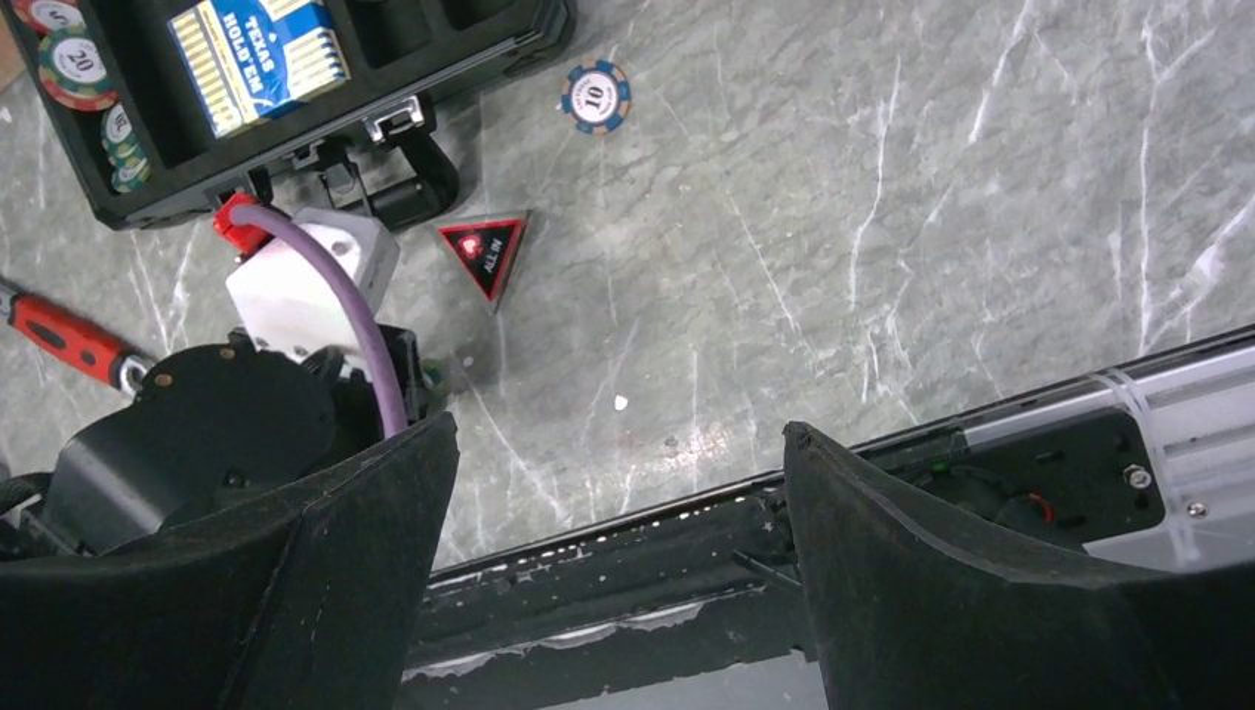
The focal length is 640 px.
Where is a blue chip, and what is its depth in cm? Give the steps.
Position in the image: (594, 89)
Endpoints: (597, 61), (597, 133)
Apparent size = 133 − 61 = 72 px
Actual size ≈ 3.9 cm
Depth = focal length × actual size / apparent size = 640 × 3.9 / 72 = 34.7 cm
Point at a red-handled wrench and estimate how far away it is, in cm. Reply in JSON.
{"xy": [62, 333], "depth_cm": 48.5}
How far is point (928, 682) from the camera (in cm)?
7.3
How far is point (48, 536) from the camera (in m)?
0.195
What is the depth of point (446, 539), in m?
0.466
